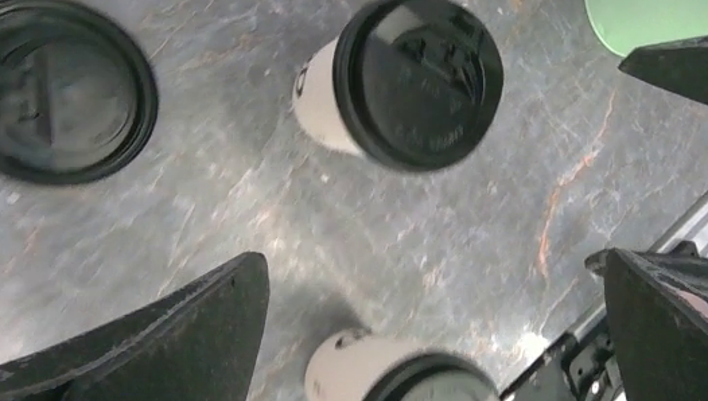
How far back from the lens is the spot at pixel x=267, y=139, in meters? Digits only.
0.368

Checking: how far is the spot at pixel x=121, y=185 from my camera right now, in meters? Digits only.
0.337

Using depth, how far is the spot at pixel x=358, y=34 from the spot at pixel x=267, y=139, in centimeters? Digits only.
12.1

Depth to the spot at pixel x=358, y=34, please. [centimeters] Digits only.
26.7

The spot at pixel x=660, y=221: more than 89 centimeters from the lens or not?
No.

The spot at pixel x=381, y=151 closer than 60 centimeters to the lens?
Yes.

